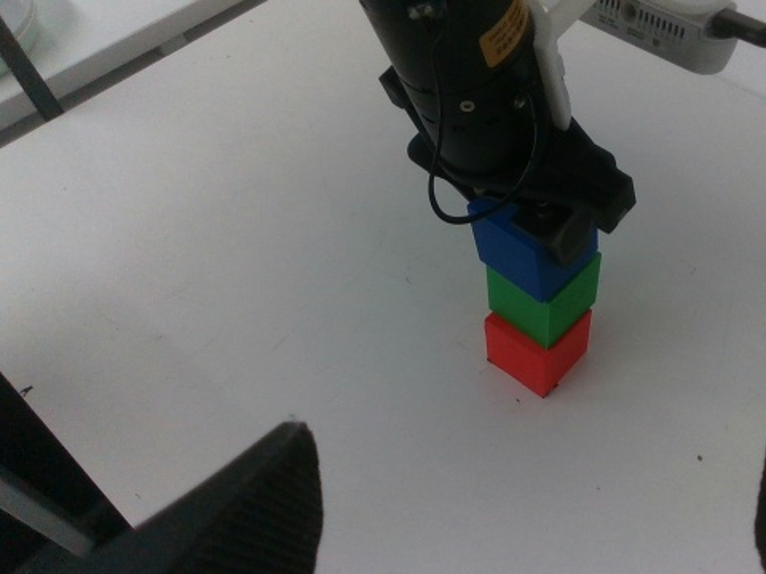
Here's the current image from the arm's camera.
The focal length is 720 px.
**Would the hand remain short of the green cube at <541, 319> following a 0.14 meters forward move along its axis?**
yep

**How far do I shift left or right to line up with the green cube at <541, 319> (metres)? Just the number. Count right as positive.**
+0.02

